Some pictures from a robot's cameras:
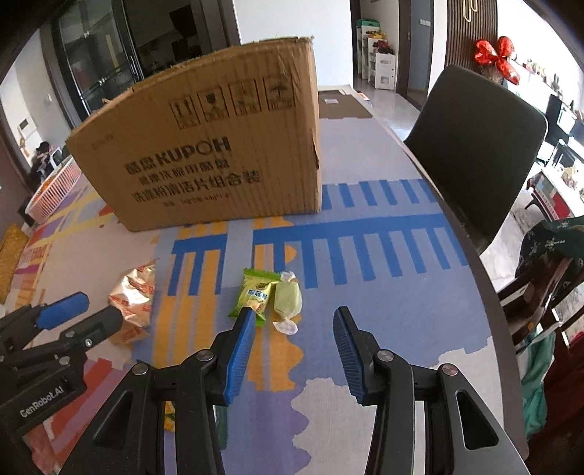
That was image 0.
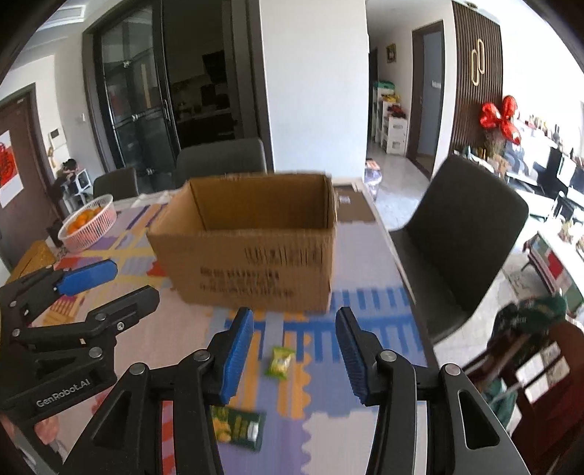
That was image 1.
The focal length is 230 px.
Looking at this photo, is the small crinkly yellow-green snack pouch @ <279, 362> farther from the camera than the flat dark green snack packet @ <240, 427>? Yes.
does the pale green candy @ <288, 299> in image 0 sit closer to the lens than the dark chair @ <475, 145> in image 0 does Yes.
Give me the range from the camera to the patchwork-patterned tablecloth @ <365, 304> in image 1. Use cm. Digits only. 32.0
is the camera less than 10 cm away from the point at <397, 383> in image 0 Yes.
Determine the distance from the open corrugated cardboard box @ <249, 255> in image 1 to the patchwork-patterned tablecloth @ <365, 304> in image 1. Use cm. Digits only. 19.2
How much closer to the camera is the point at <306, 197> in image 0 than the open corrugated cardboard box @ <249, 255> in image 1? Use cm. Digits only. 4.8
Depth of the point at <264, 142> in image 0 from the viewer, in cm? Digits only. 14.8
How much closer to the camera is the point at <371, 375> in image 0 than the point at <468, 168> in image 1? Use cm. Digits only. 45.3
